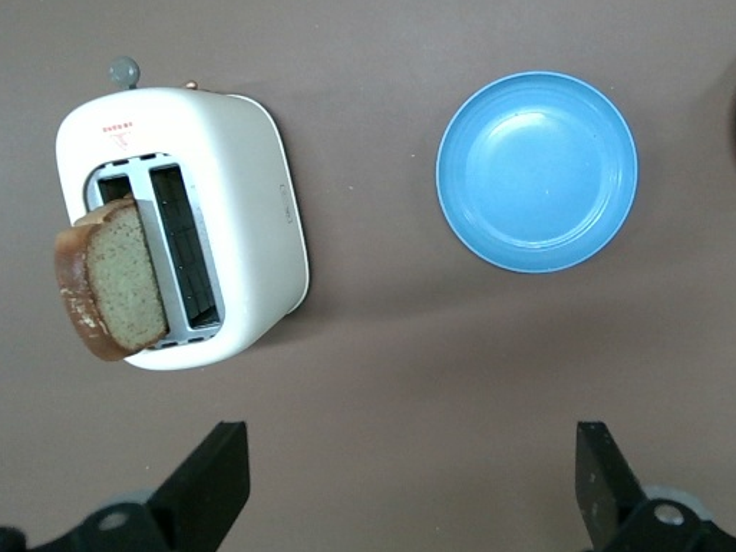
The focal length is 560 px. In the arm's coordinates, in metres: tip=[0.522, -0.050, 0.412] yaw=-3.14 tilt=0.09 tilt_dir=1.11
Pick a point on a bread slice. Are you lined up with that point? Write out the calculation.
Bread slice: at (105, 273)
Where the gripper would land: (455, 215)
Error right in the picture ≈ -0.234 m
Error up in the picture ≈ -0.006 m
Picture right, in the arm's axes = (cos(yaw), sin(yaw)) = (cos(-3.14), sin(-3.14)) = (-1.000, -0.002)
Picture up, in the arm's axes = (-sin(yaw), cos(yaw)) = (0.002, -1.000)
Move = error right × picture right + error up × picture up = -0.234 × (-1.000, -0.002) + (-0.006) × (0.002, -1.000) = (0.234, 0.006) m
Goal = tip + move = (0.522, -0.050) + (0.234, 0.006) = (0.756, -0.044) m
Distance to move = √(0.234² + 0.006²) = 0.234 m
Lined up (within 0.02 m)? 0.234 ≥ 0.02, so no
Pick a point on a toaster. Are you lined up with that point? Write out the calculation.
Toaster: at (197, 155)
Where the gripper would land: (455, 215)
Error right in the picture ≈ -0.190 m
Error up in the picture ≈ 0.071 m
Picture right, in the arm's axes = (cos(yaw), sin(yaw)) = (cos(-3.14), sin(-3.14)) = (-1.000, -0.002)
Picture up, in the arm's axes = (-sin(yaw), cos(yaw)) = (0.002, -1.000)
Move = error right × picture right + error up × picture up = -0.190 × (-1.000, -0.002) + 0.071 × (0.002, -1.000) = (0.190, -0.071) m
Goal = tip + move = (0.522, -0.050) + (0.190, -0.071) = (0.712, -0.121) m
Distance to move = √(0.190² + (-0.071)²) = 0.203 m
Lined up (within 0.02 m)? 0.203 ≥ 0.02, so no
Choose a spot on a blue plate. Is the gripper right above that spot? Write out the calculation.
Blue plate: at (535, 172)
Where the gripper would land: (455, 215)
Error right in the picture ≈ 0.082 m
Error up in the picture ≈ 0.041 m
Picture right, in the arm's axes = (cos(yaw), sin(yaw)) = (cos(-3.14), sin(-3.14)) = (-1.000, -0.002)
Picture up, in the arm's axes = (-sin(yaw), cos(yaw)) = (0.002, -1.000)
Move = error right × picture right + error up × picture up = 0.082 × (-1.000, -0.002) + 0.041 × (0.002, -1.000) = (-0.082, -0.041) m
Goal = tip + move = (0.522, -0.050) + (-0.082, -0.041) = (0.440, -0.091) m
Distance to move = √((-0.082)² + (-0.041)²) = 0.092 m
Lined up (within 0.02 m)? 0.092 ≥ 0.02, so no
